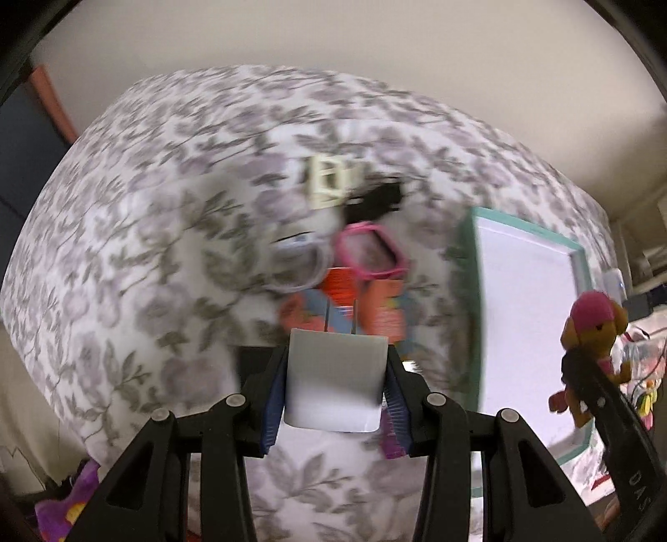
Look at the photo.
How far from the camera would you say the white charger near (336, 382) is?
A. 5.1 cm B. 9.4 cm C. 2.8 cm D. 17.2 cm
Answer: B. 9.4 cm
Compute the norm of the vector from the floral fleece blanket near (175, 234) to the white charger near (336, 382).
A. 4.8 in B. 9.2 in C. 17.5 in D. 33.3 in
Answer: B. 9.2 in
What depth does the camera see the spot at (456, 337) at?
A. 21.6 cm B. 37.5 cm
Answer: A. 21.6 cm
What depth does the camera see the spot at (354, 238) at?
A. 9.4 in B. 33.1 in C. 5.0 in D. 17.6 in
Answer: A. 9.4 in
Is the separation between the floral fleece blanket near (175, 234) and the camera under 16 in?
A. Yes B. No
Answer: A. Yes
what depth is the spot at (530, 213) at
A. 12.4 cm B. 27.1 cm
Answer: B. 27.1 cm
